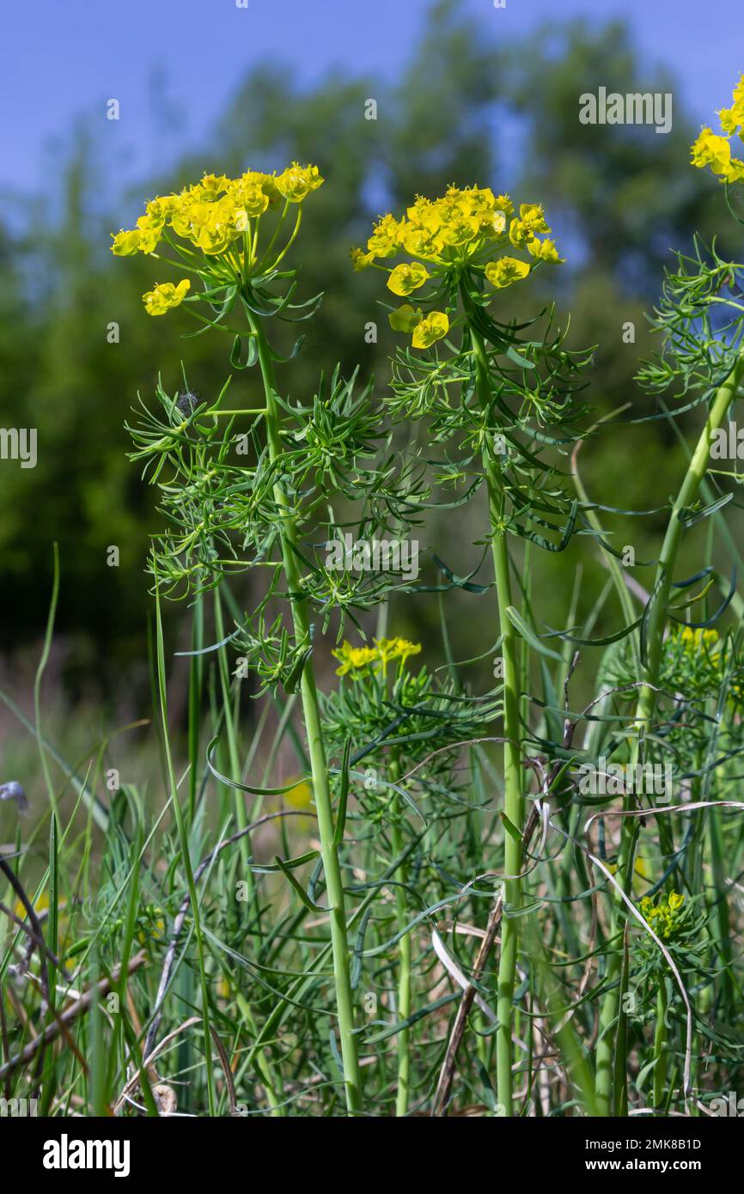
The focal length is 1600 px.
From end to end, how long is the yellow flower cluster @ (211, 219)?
About 5.5 cm

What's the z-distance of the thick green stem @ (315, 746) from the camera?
About 40.4 cm

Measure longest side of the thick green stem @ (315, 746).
About 20.3 cm

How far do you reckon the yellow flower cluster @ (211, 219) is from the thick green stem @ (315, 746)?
About 13.3 cm

